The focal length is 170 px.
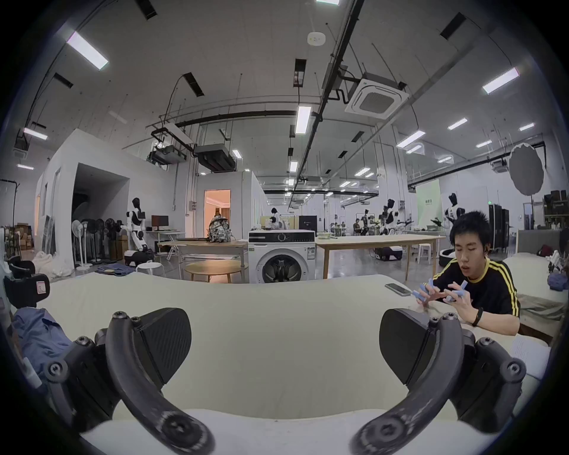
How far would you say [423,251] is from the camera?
3410 millimetres

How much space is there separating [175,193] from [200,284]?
6.097 m

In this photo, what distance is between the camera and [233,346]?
379 millimetres

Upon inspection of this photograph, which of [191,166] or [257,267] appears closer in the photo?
[257,267]

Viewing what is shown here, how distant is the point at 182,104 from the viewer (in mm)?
4177

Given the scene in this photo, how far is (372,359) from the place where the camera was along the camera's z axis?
0.968 feet

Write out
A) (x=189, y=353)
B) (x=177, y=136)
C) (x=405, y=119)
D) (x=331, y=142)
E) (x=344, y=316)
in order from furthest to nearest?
(x=331, y=142) > (x=405, y=119) > (x=177, y=136) > (x=344, y=316) > (x=189, y=353)

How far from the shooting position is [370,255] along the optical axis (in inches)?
189.05

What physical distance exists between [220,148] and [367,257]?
18.533 feet

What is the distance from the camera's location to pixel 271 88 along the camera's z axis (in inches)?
158.69

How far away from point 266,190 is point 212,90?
5546 mm

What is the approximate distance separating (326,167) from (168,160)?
25.283 feet

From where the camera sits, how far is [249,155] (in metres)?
8.352

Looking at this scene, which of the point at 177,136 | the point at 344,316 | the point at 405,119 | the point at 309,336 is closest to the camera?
the point at 309,336

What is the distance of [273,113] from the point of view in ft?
11.664

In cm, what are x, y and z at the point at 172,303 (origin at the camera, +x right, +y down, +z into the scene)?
(-48.2, 32.8, 57.7)

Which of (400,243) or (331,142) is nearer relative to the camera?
(400,243)

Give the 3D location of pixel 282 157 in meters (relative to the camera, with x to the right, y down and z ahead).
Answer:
(-0.084, -3.705, 8.442)

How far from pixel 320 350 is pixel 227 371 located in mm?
243

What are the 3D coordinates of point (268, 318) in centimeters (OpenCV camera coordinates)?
(-5.7, 32.7, 55.0)

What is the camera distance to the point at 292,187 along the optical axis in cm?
843.6

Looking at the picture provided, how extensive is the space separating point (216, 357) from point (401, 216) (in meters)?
7.125

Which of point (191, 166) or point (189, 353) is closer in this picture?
point (189, 353)
